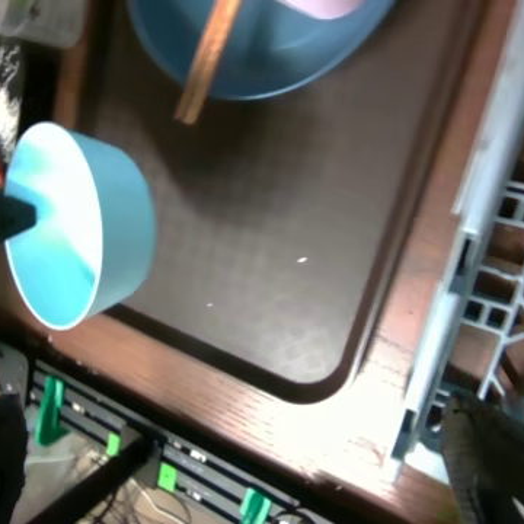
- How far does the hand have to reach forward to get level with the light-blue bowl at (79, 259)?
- The light-blue bowl at (79, 259) lies ahead of the gripper tips, along the gripper axis, by 22.7 cm.
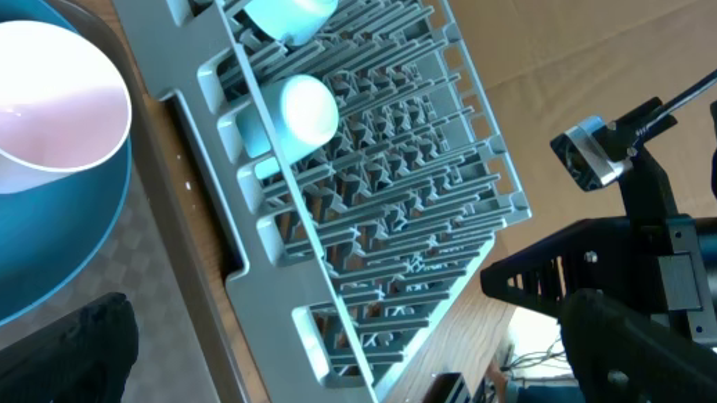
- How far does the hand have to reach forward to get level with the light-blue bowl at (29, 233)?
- The light-blue bowl at (29, 233) lies ahead of the gripper tips, along the gripper axis, by 13.8 cm.
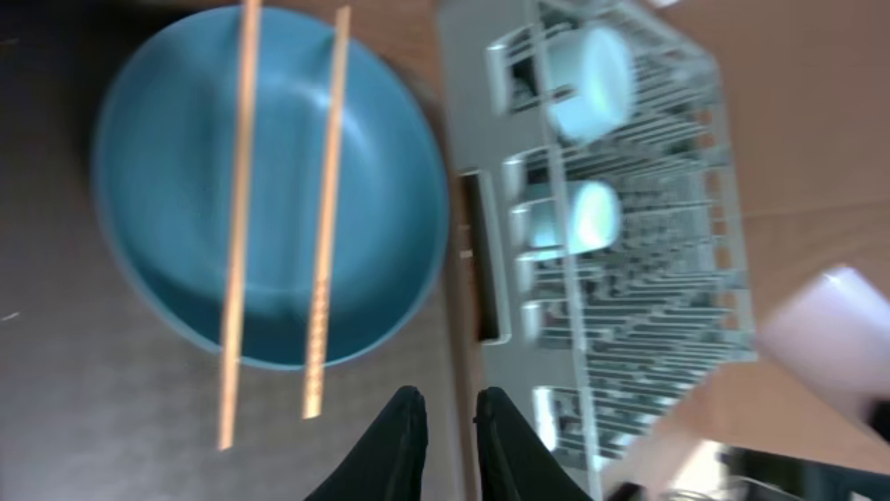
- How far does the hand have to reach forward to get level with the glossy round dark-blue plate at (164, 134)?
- The glossy round dark-blue plate at (164, 134) lies ahead of the gripper tips, along the gripper axis, by 17.2 cm.
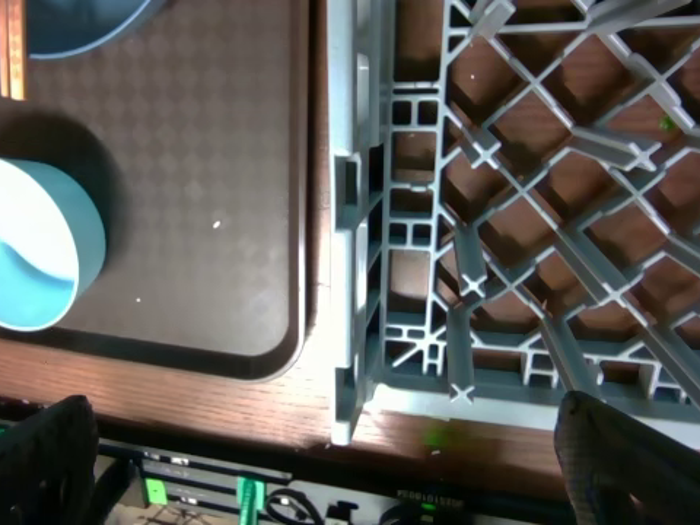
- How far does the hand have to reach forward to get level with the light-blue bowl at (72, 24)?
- The light-blue bowl at (72, 24) lies ahead of the gripper tips, along the gripper axis, by 24.4 cm.
